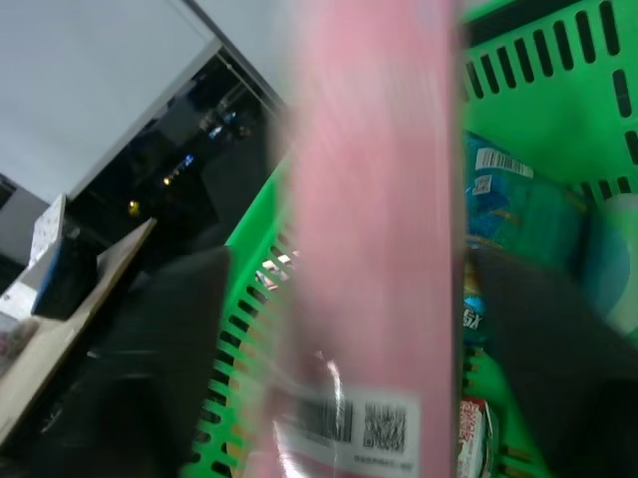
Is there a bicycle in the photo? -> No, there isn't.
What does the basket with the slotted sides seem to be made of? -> It seems to be made of plastic.
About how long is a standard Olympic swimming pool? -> 50 metres
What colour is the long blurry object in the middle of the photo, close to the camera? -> Pink
Which is closer: pixel (487, 169), pixel (429, 136)? -> From the camera's viewpoint, the closer of pixel (487, 169) and pixel (429, 136) is pixel (429, 136).
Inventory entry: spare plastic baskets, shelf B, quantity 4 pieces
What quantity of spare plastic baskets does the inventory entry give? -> 4 pieces
